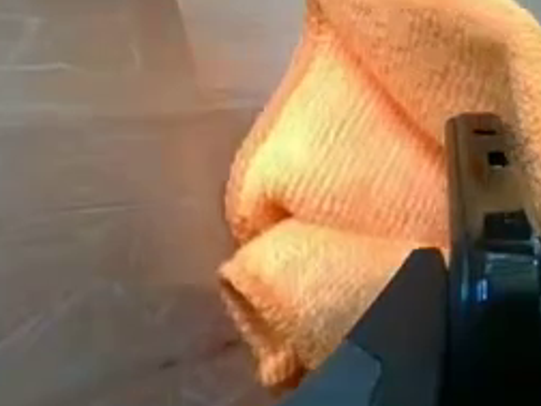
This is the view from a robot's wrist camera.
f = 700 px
lens-to-point (370, 383) distance: 0.065 metres.
point (355, 280) camera depth: 0.125 metres.
point (509, 207) depth (from camera): 0.084 metres.
estimated depth of point (351, 278): 0.126 metres.
point (363, 93) z distance from camera: 0.130 metres.
point (312, 147) z-depth: 0.132 metres.
point (389, 74) depth (from camera): 0.123 metres.
